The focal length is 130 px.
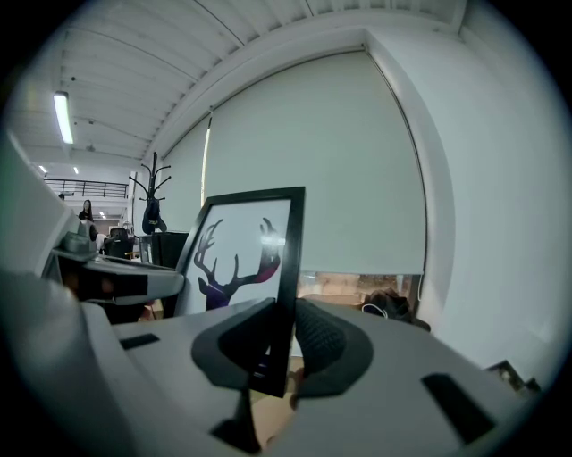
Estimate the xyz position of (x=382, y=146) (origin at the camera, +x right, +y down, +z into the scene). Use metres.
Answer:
(0.530, -0.458, 0.590)

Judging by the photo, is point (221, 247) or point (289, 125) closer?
point (221, 247)

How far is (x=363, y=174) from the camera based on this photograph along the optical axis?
645mm

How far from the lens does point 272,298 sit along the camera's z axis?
104 mm

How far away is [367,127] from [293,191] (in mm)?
861

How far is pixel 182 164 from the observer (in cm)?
138.7

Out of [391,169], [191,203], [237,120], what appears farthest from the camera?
[191,203]

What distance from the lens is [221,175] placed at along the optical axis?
106.2cm

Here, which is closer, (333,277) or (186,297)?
(186,297)

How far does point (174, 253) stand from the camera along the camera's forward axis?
0.597m

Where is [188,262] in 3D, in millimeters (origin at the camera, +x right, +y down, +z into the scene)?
(-124, 42, 143)

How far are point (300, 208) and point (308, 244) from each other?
0.649m

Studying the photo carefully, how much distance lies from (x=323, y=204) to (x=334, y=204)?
5.9cm

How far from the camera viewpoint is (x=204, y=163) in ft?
3.855

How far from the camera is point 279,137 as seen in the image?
0.840 m

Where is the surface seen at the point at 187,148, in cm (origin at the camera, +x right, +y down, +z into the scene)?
(-130.5, -104.7, 136.1)

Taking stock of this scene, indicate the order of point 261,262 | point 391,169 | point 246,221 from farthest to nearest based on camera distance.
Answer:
point 391,169 > point 246,221 > point 261,262

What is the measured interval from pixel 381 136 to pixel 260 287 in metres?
0.935

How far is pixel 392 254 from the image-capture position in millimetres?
591

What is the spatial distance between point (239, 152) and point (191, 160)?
32.26 inches

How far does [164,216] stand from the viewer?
1.614 metres

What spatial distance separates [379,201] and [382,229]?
0.490 feet

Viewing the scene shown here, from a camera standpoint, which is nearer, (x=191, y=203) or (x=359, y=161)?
(x=359, y=161)
